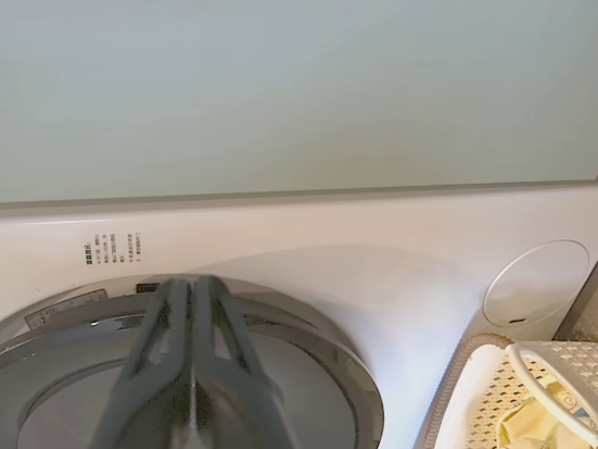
Which is closest to the camera between pixel (338, 387) and pixel (238, 242)? Answer: Pixel (238, 242).
What's the distance from my viewpoint to pixel (80, 347)? Answer: ~42.1 centimetres.
What is the depth value of pixel (219, 107)? Answer: ~36.1 centimetres.
need distance pixel (55, 225) to pixel (80, 347) Answer: ~11.5 centimetres.
